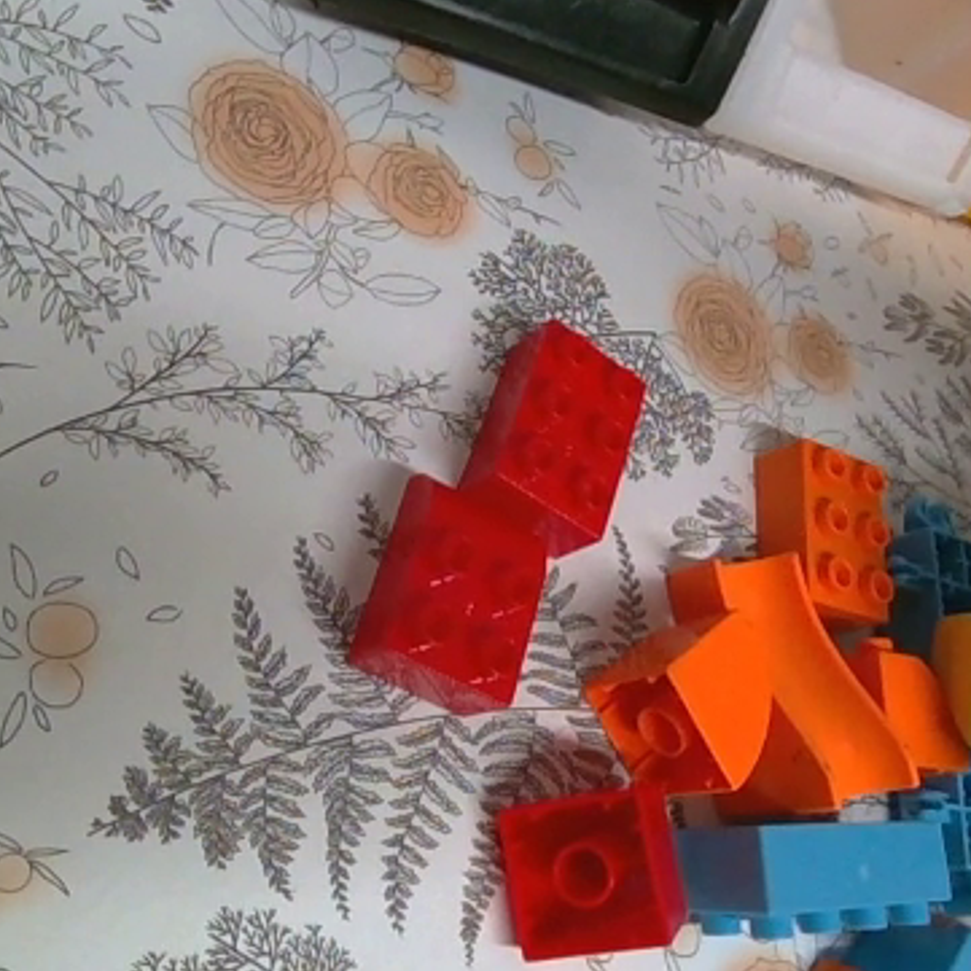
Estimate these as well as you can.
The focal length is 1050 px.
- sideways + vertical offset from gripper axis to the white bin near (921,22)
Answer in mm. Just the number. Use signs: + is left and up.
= [-154, 68]
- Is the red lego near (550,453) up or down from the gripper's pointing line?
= down
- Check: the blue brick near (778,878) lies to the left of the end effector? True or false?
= false
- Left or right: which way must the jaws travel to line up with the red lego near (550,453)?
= right
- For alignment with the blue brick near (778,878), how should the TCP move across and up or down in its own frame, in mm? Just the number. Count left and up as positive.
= [-67, -100]
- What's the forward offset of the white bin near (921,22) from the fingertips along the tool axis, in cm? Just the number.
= 32
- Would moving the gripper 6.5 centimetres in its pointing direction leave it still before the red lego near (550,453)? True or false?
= true
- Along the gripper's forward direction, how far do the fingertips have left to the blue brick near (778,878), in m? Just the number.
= 0.10
